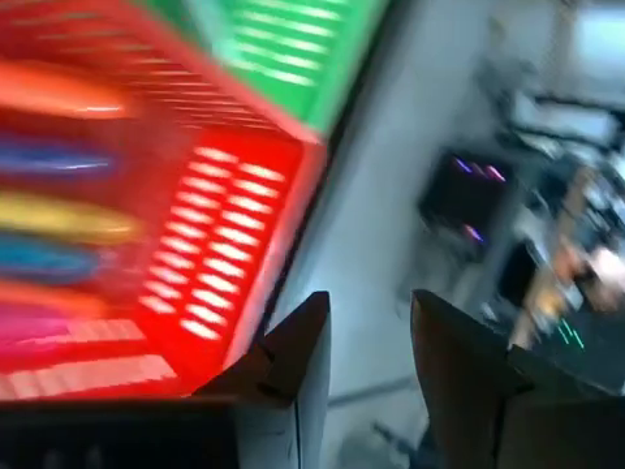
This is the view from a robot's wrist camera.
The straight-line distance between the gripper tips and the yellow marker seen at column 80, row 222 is 109 millimeters.
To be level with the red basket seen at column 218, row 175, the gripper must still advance 81 millimeters.
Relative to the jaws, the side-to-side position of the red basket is 61 millimeters left.
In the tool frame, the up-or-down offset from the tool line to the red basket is 17 millimeters up.
